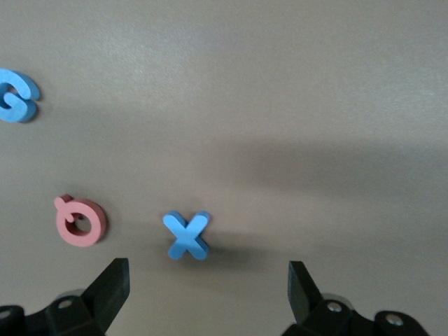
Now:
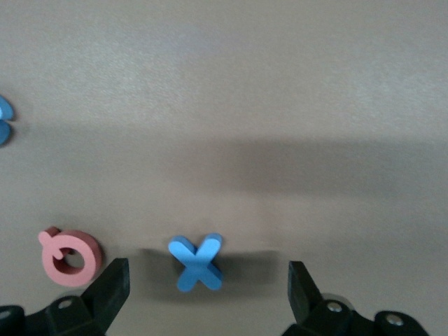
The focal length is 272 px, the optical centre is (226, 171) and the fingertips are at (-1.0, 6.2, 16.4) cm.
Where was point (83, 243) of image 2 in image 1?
[91, 210]
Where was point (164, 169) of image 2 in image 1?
[164, 152]
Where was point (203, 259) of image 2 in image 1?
[192, 232]
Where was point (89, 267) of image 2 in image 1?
[95, 231]
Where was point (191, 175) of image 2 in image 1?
[187, 159]
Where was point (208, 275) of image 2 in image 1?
[195, 246]
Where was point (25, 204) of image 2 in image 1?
[45, 173]
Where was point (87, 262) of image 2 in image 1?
[93, 226]
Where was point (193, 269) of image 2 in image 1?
[183, 240]
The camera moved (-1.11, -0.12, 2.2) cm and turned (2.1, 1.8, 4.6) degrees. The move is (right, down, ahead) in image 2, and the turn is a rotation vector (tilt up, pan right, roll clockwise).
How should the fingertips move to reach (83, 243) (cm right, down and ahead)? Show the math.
In image 1: (91, 210)
Lens distortion: small
Corrected for the turn = (91, 210) rotated by (-2.1, -1.8, -4.6) degrees = (83, 232)
Parallax in y = 232 - 243 = -11 px
Pixels from centre = 232 - 171 = 61 px
Depth = (focal length * move down - pixels from centre * move ahead) / parallax = (272 * (-0.12) - 61 * 2.2) / (-11) = (-32.64 - 134.2) / (-11) = -166.84 / (-11) = 15.2 cm
Right of the camera = (x - centre x) * depth / focal length = (83 - 226) * 15.2 / 272 = -8.0 cm
Down from the camera = (y - centre y) * depth / focal length = (243 - 171) * 15.2 / 272 = 4.0 cm
Offset = (right, down, depth) - fingertips = (-8.0, 4.0, 15.2) - (-1.0, 6.2, 16.4) = (-7.0, -2.2, -1.2) cm
Would closing now pinch that exact spot? no
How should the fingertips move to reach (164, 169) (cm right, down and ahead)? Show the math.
In image 1: (164, 152)
Lens distortion: small
Corrected for the turn = (164, 152) rotated by (-2.1, -1.8, -4.6) degrees = (154, 167)
Parallax in x = 154 - 164 = -10 px
Pixels from centre = 154 - 226 = -72 px
Depth = (focal length * move right - pixels from centre * move ahead) / parallax = (272 * (-1.11) - (-72) * 2.2) / (-10) = (-301.92 - (-158.4)) / (-10) = -143.52 / (-10) = 14.4 cm
Right of the camera = (x - centre x) * depth / focal length = (164 - 226) * 14.4 / 272 = -3.3 cm
Down from the camera = (y - centre y) * depth / focal length = (169 - 171) * 14.4 / 272 = -0.1 cm
Offset = (right, down, depth) - fingertips = (-3.3, -0.1, 14.4) - (-1.0, 6.2, 16.4) = (-2.3, -6.3, -2.0) cm
Would closing now pinch that exact spot? no
